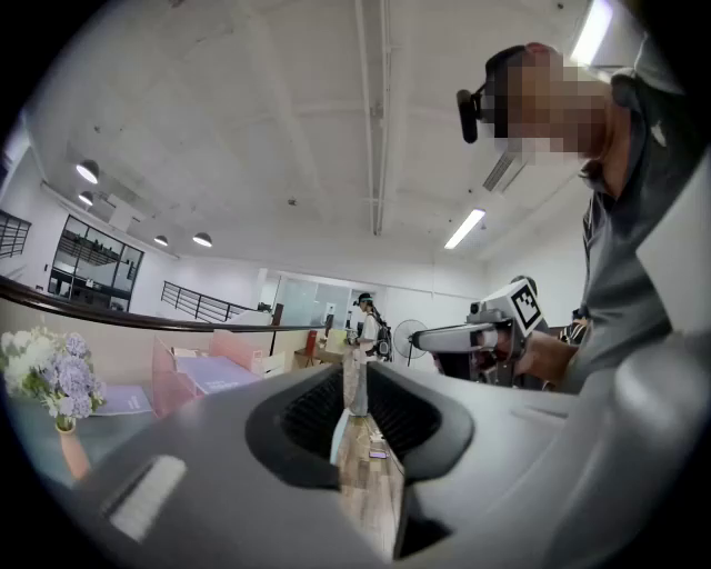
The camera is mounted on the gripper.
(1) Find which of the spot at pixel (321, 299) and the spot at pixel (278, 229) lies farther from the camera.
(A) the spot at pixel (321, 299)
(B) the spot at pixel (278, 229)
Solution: A
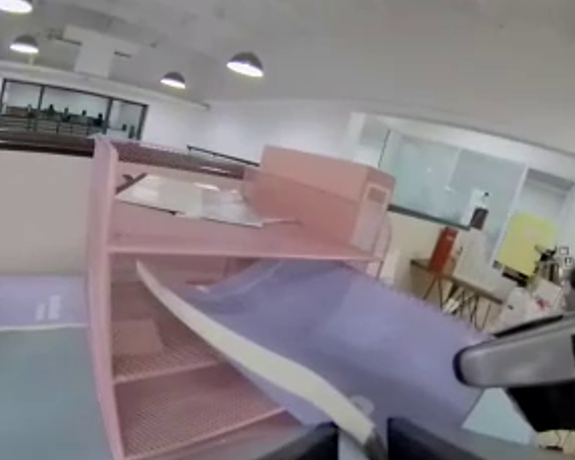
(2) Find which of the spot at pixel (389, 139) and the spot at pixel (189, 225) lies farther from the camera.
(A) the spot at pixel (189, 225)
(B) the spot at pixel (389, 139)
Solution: B
